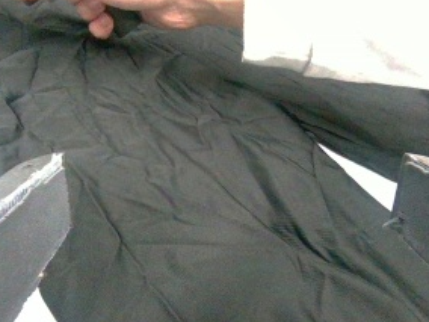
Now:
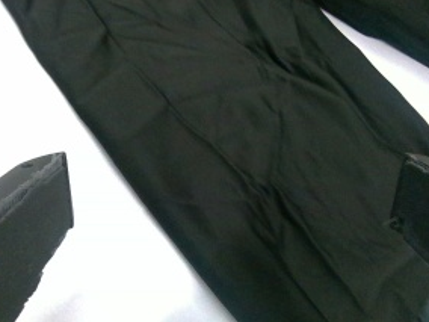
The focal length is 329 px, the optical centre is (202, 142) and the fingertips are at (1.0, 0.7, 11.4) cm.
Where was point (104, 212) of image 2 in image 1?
out of view
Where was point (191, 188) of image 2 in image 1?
out of view
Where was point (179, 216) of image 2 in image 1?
out of view
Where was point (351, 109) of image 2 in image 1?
[409, 313]
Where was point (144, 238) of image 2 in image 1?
out of view
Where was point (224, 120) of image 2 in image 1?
out of view
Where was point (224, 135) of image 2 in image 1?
out of view
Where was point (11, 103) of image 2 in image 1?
out of view
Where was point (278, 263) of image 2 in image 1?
out of view
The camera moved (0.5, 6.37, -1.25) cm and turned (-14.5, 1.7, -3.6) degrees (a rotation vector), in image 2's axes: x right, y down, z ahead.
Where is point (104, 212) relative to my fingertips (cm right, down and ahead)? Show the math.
In image 1: out of view, so can't triangulate
Estimated depth ≈ 12.7 cm
Right of the camera = (x - centre x) × depth / focal length = (104 - 202) × 12.7 / 329 = -3.8 cm
Down from the camera = (y - centre y) × depth / focal length = (212 - 142) × 12.7 / 329 = 2.7 cm
From the fingertips = (right, down, depth) - fingertips = (-3.8, 2.7, 12.7) - (1.0, 0.7, 11.4) = (-4.8, 2.0, 1.3) cm
Is that point where the fingertips would close? no
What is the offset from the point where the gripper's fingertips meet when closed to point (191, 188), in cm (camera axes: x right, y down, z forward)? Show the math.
In image 1: out of view, so can't triangulate
Estimated depth ≈ 13.8 cm
Right of the camera = (x - centre x) × depth / focal length = (191 - 202) × 13.8 / 329 = -0.5 cm
Down from the camera = (y - centre y) × depth / focal length = (188 - 142) × 13.8 / 329 = 1.9 cm
From the fingertips = (right, down, depth) - fingertips = (-0.5, 1.9, 13.8) - (1.0, 0.7, 11.4) = (-1.5, 1.2, 2.4) cm
Is that point where the fingertips would close? no
